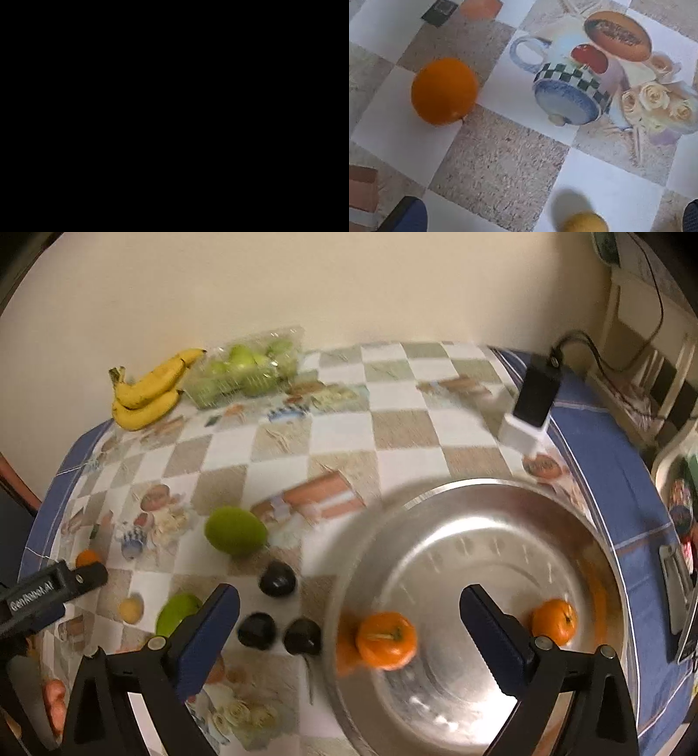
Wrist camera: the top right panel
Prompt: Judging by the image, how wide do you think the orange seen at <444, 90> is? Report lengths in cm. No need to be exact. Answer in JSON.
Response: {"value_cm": 4}

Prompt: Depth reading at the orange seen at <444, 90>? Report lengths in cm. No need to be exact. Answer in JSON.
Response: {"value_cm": 16}

